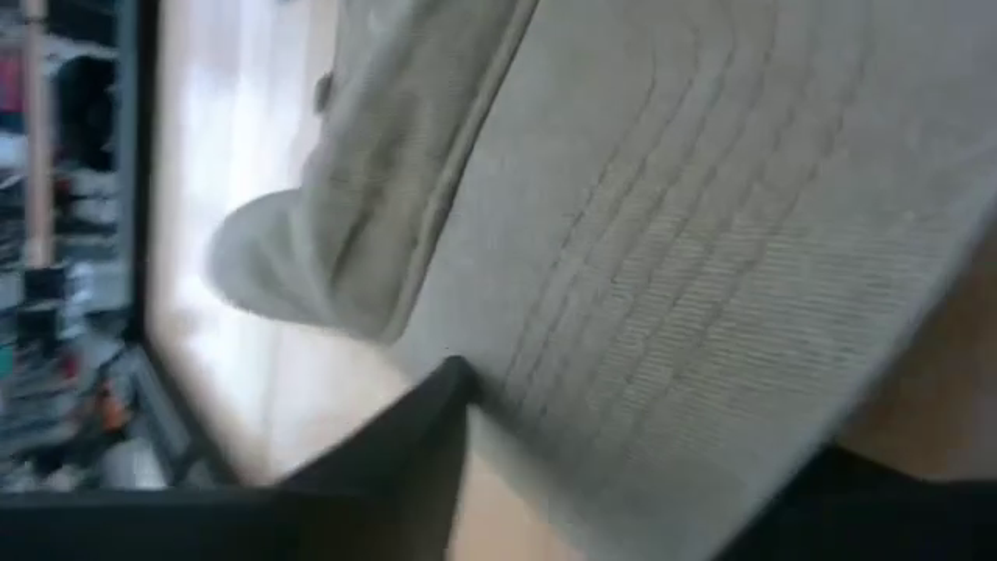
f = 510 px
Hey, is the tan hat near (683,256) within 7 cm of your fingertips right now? Yes
